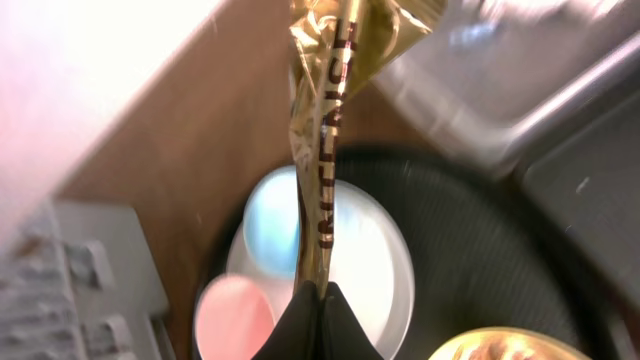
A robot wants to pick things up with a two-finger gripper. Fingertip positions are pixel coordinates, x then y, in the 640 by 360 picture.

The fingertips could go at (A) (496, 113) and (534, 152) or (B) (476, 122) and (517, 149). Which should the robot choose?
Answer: A

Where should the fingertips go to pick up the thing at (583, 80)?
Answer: [[546, 87], [576, 112]]

